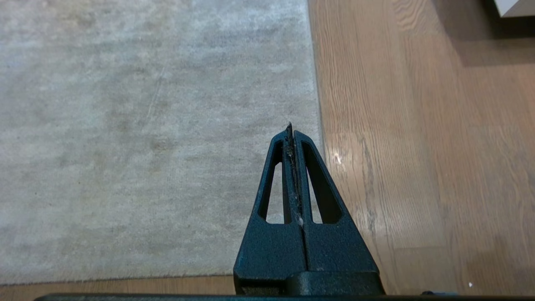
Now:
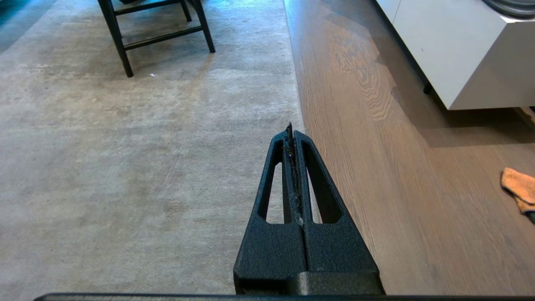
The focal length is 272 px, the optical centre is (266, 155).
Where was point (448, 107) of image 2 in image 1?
[502, 13]
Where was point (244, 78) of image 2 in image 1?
out of view
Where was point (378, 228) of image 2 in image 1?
[390, 166]
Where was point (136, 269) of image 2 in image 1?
[129, 212]
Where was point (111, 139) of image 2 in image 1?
[77, 60]
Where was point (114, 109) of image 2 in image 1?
[73, 18]
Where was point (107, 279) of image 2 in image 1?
[100, 222]
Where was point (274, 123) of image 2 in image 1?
[275, 35]
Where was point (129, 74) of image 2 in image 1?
out of view
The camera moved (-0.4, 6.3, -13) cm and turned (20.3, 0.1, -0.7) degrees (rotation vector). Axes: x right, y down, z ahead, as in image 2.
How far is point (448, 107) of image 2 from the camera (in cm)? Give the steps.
Match in image 1: (502, 13)
Lens distortion: small
Corrected for the turn = (502, 13) rotated by (-20.3, -0.1, 0.7) degrees = (477, 123)
Parallax in x = 477 − 448 = 29 px
Pixels from centre = 477 − 266 = 211 px
Depth = (focal length × move right − pixels from centre × move ahead) / parallax = (272 × (-0.4) − 211 × (-13)) / 29 = (-108.8 − (-2743)) / 29 = 2634.2 / 29 = 90.8 cm
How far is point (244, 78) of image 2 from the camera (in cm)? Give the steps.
Match in image 1: out of view, so can't triangulate
Depth by eye ≈ 119.3 cm
